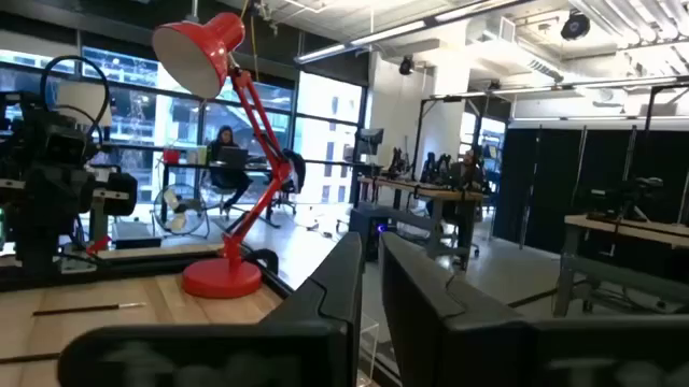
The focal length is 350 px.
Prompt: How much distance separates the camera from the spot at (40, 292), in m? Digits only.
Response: 0.562

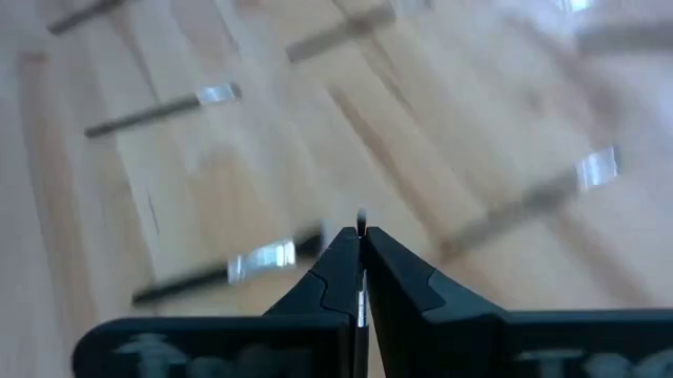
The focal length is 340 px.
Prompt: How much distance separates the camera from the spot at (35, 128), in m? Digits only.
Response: 0.312

